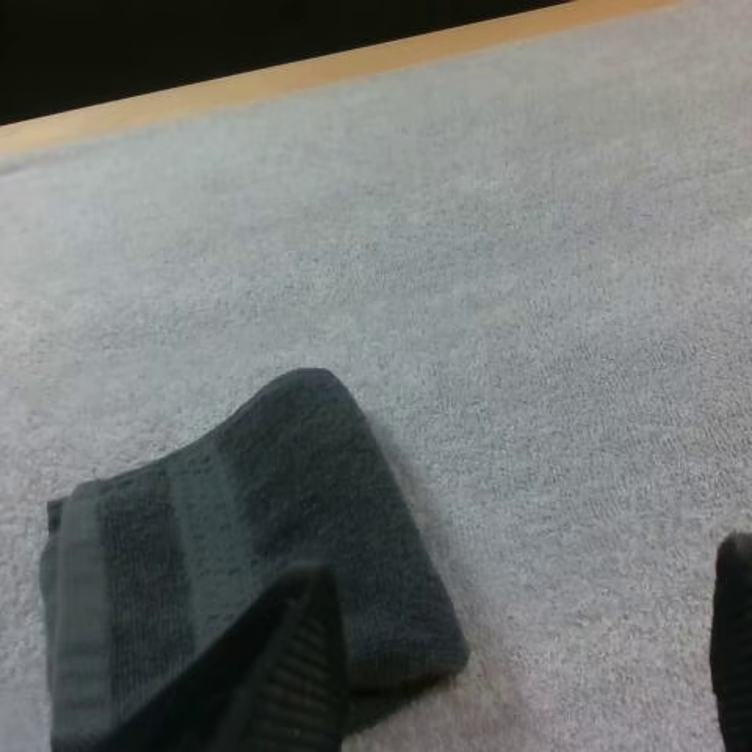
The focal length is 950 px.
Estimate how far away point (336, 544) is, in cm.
32.9
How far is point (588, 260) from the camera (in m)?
0.44
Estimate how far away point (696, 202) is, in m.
0.46
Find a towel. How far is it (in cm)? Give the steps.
Pixel: (160, 552)
Endpoints: (48, 678), (408, 512)
Apparent span = √((408 − 48)² + (678 − 512)²) = 396 px
Real span ≈ 13.2 cm
Depth = focal length × real span ÷ apparent span = 950 × 13.2 ÷ 396 = 31.7 cm
